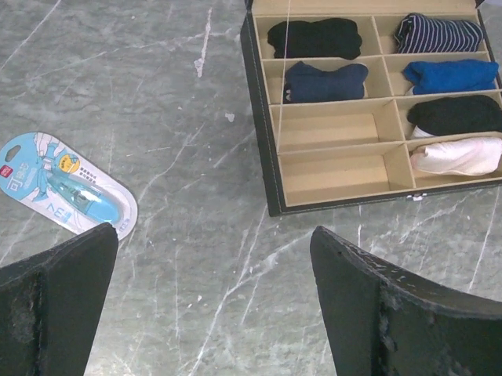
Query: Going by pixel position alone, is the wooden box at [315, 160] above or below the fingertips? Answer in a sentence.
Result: In the photo, the wooden box at [315, 160] is above the fingertips.
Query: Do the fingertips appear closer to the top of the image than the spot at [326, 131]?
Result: No.
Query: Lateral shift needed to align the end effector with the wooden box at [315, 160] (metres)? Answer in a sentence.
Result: Laterally, the wooden box lies away from the gripper tips by 0.117 meters right.
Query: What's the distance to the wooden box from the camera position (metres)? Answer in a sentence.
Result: The z-distance from the camera to the wooden box is 0.425 meters.
